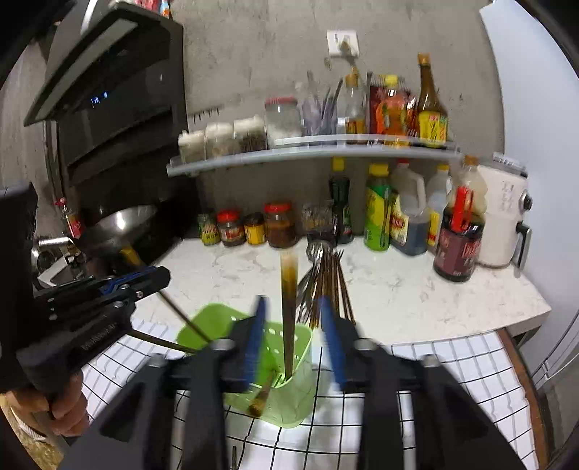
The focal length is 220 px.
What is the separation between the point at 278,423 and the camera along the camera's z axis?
0.22 meters

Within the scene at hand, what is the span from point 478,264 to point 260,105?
78.8 centimetres

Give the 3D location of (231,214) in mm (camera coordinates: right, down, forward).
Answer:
(-191, -103, 676)

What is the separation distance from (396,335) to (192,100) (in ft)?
2.78

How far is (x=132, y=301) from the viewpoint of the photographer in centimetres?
11.7

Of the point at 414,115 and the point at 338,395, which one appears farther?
the point at 414,115

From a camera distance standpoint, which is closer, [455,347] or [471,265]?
[455,347]

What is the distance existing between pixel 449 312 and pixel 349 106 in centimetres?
52.8

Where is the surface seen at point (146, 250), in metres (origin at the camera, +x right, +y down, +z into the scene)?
(-0.505, 0.011, 0.648)

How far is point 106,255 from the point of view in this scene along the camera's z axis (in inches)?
20.93

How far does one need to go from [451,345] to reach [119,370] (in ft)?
2.00

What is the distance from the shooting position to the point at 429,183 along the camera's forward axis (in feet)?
1.70

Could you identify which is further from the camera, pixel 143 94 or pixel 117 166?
pixel 117 166

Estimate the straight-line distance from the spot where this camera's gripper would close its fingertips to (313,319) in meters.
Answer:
0.29

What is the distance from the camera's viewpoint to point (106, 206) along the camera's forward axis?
2.553 ft

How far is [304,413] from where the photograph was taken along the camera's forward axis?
0.764 ft

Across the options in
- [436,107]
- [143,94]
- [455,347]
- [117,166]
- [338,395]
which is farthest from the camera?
[117,166]

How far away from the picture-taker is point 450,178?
0.47m

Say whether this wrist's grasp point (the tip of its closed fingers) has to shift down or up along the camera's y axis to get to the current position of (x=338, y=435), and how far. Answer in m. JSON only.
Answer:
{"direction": "down", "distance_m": 0.201}

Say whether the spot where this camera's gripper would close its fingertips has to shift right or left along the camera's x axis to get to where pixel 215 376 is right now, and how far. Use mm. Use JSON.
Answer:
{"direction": "left", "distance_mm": 26}

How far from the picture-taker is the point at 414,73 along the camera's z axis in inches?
16.75

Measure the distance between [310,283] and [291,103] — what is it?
1.440 ft

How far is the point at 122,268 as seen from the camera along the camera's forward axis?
58.5cm

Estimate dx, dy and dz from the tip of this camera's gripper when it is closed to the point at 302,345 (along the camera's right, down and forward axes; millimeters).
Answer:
(10, 69, 93)

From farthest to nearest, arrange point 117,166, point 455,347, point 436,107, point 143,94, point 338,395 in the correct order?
point 117,166 → point 143,94 → point 436,107 → point 455,347 → point 338,395

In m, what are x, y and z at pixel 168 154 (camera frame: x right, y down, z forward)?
(-0.424, -0.318, 0.630)

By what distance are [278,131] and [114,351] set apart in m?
0.64
